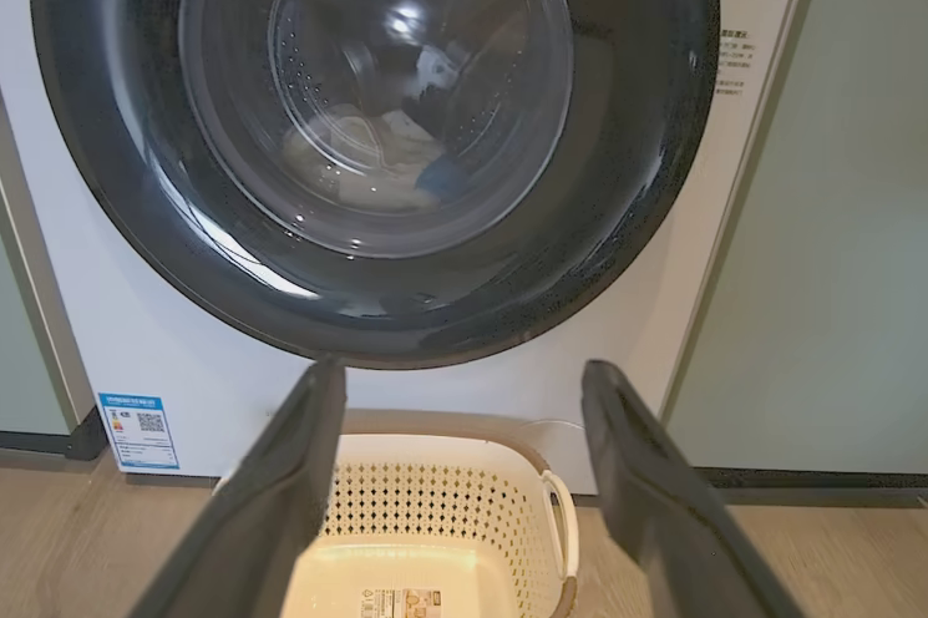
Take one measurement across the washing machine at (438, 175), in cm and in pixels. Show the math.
True size ~ 60.3 cm
Edge pixels: (25, 175), (738, 175)
Size in the image = 738 - 25 = 713 px
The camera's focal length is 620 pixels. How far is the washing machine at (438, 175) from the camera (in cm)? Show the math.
Depth = focal length * true size / size in the image = 620 * 60.3 / 713 = 52.4 cm
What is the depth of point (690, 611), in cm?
6.4
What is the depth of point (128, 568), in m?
0.638
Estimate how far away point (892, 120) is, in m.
0.489
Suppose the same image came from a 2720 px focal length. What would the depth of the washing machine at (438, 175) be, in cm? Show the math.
Depth = focal length * true size / size in the image = 2720 * 60.3 / 713 = 230.0 cm
